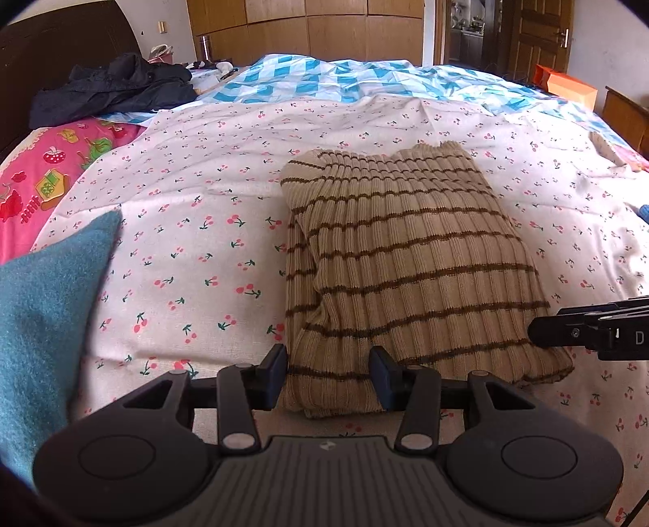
Q1. how far behind the dark jacket at <109, 89>, depth-wise, is the blue checked quilt at <344, 81>? Roughly is fine. Don't use digits.
A1. two hundred thirty-nine millimetres

Q2. Measure how far the blue checked quilt at <344, 81> and the cherry-print sheet at <194, 243> are from each other. Roughly is fine. Don't use digits.
A2. six hundred seventy-five millimetres

Q3. In this picture, how far from the camera is the cherry-print sheet at <194, 243>? Roughly is fine. Don't use digits.
A3. two hundred fifty-six millimetres

Q4. what is distance of the surface at <195, 290> to the camera
Roughly is fine. Don't use digits.
A4. two hundred eighteen millimetres

